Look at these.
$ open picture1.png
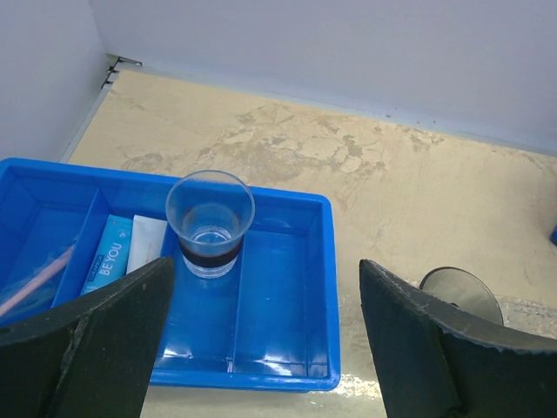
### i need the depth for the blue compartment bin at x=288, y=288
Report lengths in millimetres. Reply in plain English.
Measured from the camera, the blue compartment bin at x=288, y=288 is 406 mm away.

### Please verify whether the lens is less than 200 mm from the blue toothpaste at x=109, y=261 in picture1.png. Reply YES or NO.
NO

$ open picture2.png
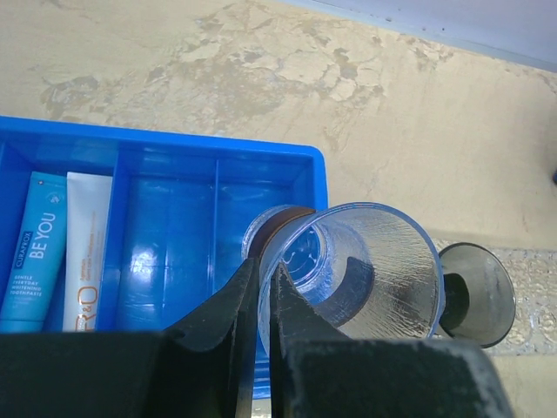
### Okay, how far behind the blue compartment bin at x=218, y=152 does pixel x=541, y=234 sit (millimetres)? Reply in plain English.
The extra depth of pixel x=541, y=234 over the blue compartment bin at x=218, y=152 is 163 mm.

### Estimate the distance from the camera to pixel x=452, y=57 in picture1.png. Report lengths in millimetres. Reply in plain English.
Pixel x=452, y=57 in picture1.png lies at roughly 533 mm from the camera.

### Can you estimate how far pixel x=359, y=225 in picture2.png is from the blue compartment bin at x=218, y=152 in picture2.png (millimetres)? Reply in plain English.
Straight-line distance, the blue compartment bin at x=218, y=152 in picture2.png to pixel x=359, y=225 in picture2.png: 162 mm.

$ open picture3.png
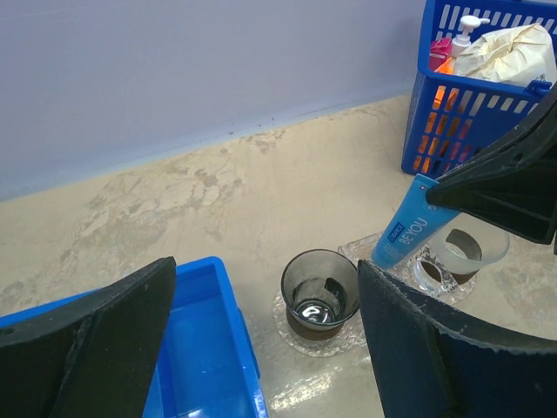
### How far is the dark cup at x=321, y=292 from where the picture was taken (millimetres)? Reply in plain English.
The dark cup at x=321, y=292 is at a depth of 401 mm.

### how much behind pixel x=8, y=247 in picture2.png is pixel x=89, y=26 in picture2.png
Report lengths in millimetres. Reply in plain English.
The extra depth of pixel x=89, y=26 in picture2.png over pixel x=8, y=247 in picture2.png is 99 mm.

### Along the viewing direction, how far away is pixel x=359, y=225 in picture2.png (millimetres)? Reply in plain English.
Along the camera's viewing axis, pixel x=359, y=225 in picture2.png is 163 mm out.

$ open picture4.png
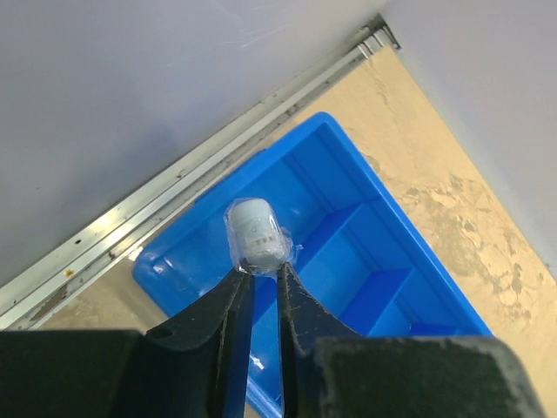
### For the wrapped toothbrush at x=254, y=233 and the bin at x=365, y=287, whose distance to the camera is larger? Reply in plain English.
Of the wrapped toothbrush at x=254, y=233 and the bin at x=365, y=287, the one with the larger depth is the bin.

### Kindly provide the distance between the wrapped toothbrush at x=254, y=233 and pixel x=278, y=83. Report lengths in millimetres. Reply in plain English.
Taking depth into account, the wrapped toothbrush at x=254, y=233 and pixel x=278, y=83 are 297 mm apart.

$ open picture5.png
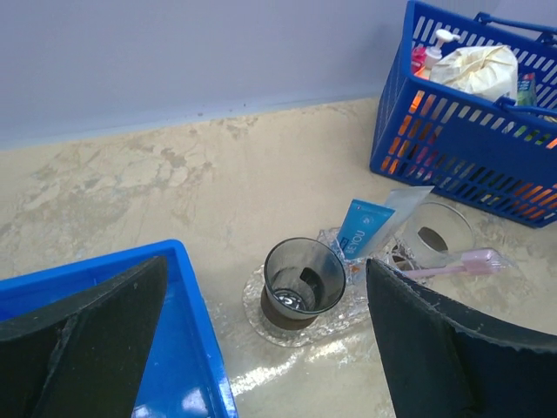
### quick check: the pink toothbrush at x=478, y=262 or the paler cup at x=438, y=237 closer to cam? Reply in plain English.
Comparing how far the pink toothbrush at x=478, y=262 and the paler cup at x=438, y=237 are from the camera, the nearer is the pink toothbrush.

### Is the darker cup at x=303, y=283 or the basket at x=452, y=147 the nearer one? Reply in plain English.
Of the basket at x=452, y=147 and the darker cup at x=303, y=283, the one nearer the lens is the darker cup.

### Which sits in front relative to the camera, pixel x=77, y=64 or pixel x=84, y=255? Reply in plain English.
In the comparison between pixel x=77, y=64 and pixel x=84, y=255, the closer to the camera is pixel x=84, y=255.

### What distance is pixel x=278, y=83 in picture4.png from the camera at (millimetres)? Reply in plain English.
Pixel x=278, y=83 in picture4.png sits 390 mm from the camera.

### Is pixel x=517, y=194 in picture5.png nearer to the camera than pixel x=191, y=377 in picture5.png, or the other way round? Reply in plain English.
Comparing how far pixel x=191, y=377 in picture5.png and pixel x=517, y=194 in picture5.png are from the camera, the nearer is pixel x=191, y=377 in picture5.png.

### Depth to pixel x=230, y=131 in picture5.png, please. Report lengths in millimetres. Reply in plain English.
From the lens, pixel x=230, y=131 in picture5.png is about 598 mm away.

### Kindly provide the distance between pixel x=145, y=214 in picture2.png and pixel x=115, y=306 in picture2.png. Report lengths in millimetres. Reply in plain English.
The distance of pixel x=145, y=214 in picture2.png from pixel x=115, y=306 in picture2.png is about 88 mm.

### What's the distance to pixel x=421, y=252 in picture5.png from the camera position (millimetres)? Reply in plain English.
The camera is separated from pixel x=421, y=252 in picture5.png by 395 mm.

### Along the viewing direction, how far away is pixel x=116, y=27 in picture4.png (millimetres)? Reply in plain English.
From the lens, pixel x=116, y=27 in picture4.png is about 121 mm away.

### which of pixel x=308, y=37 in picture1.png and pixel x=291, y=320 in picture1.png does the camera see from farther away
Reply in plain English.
Between pixel x=308, y=37 in picture1.png and pixel x=291, y=320 in picture1.png, the more distant from the lens is pixel x=308, y=37 in picture1.png.

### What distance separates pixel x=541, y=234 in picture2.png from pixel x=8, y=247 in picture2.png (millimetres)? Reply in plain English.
Measured in 3D, the distance from pixel x=541, y=234 in picture2.png to pixel x=8, y=247 in picture2.png is 593 mm.

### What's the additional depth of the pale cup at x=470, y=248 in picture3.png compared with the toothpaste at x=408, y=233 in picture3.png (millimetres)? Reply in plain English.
The extra depth of the pale cup at x=470, y=248 in picture3.png over the toothpaste at x=408, y=233 in picture3.png is 144 mm.

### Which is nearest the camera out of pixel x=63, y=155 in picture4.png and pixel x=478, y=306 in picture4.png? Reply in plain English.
Pixel x=63, y=155 in picture4.png and pixel x=478, y=306 in picture4.png differ in depth, and the closer of them is pixel x=63, y=155 in picture4.png.

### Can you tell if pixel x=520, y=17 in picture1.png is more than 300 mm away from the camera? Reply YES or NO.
YES

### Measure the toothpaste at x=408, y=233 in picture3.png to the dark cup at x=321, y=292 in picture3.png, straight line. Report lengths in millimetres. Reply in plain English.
Between the toothpaste at x=408, y=233 in picture3.png and the dark cup at x=321, y=292 in picture3.png, the distance is 155 mm.

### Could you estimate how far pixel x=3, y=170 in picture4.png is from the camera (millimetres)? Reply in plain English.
The camera depth at pixel x=3, y=170 in picture4.png is 140 mm.

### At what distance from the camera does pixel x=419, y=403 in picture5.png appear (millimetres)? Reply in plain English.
Pixel x=419, y=403 in picture5.png lies at roughly 92 mm from the camera.

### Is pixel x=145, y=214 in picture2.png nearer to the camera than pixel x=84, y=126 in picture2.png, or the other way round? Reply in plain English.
In the comparison between pixel x=84, y=126 in picture2.png and pixel x=145, y=214 in picture2.png, the closer to the camera is pixel x=84, y=126 in picture2.png.

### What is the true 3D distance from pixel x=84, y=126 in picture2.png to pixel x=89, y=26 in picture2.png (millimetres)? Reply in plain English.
As the crow flies, pixel x=84, y=126 in picture2.png to pixel x=89, y=26 in picture2.png is 189 mm.

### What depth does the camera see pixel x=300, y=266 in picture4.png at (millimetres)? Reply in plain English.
The depth of pixel x=300, y=266 in picture4.png is 279 mm.

